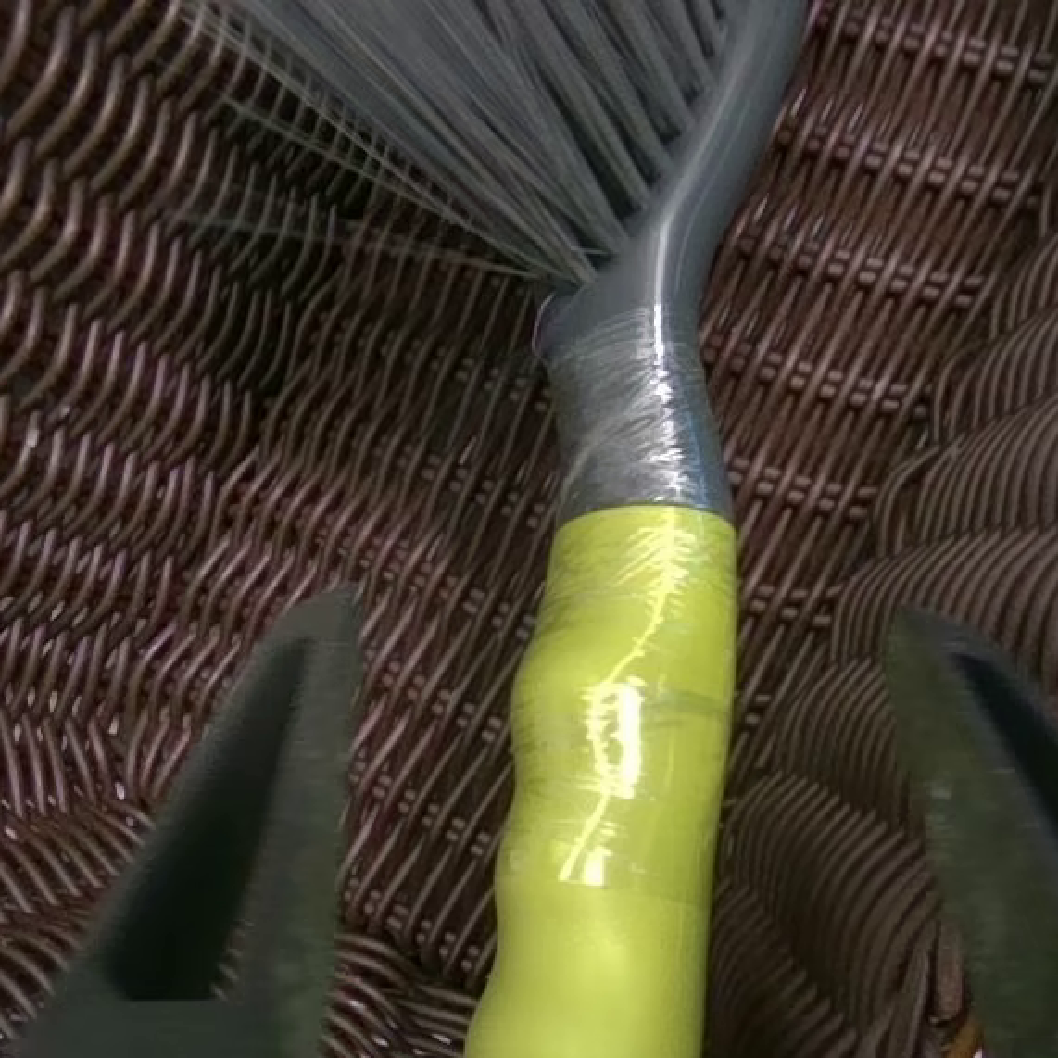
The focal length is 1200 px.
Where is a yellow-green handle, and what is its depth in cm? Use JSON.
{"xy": [608, 873], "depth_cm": 14.8}
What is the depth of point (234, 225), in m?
0.226
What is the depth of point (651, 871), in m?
0.149
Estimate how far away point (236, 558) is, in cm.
25.2
